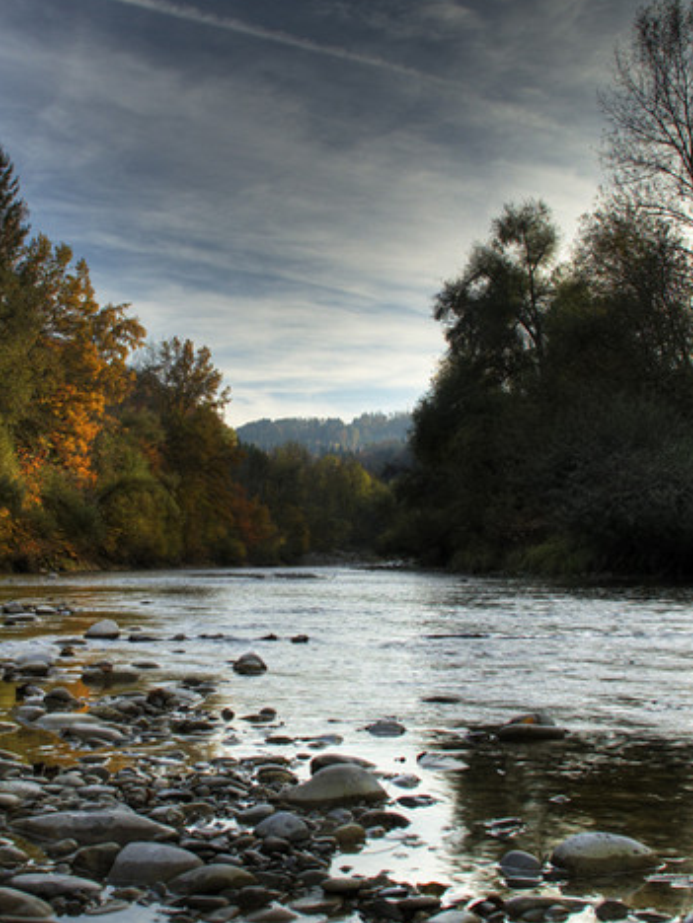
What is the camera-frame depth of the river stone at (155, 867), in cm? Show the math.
Edges: (114, 859), (203, 863)
Actual span across the line of sight ≈ 25.1 cm
Span in pixels = √((203 − 114)² + (863 − 859)²) = 89 px
Focal length ≈ 1000 px
Depth = focal length × actual span ÷ span in pixels = 1000 × 25.1 ÷ 89 = 282.0 cm
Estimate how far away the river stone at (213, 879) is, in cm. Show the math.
Edges: (168, 883), (257, 878)
Actual span across the line of sight ≈ 24.1 cm
Span in pixels = √((257 − 168)² + (883 − 878)²) = 89 px
Depth = focal length × actual span ÷ span in pixels = 1000 × 24.1 ÷ 89 = 270.8 cm
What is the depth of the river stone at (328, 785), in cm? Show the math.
Edges: (282, 798), (384, 787)
Actual span across the line of sight ≈ 37.3 cm
Span in pixels = √((384 − 282)² + (798 − 787)²) = 103 px
Depth = focal length × actual span ÷ span in pixels = 1000 × 37.3 ÷ 103 = 362.1 cm
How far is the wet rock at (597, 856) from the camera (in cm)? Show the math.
Edges: (549, 860), (657, 855)
Actual span across the line of sight ≈ 31.0 cm
Span in pixels = √((657 − 549)² + (860 − 855)²) = 108 px
Depth = focal length × actual span ÷ span in pixels = 1000 × 31.0 ÷ 108 = 287.0 cm
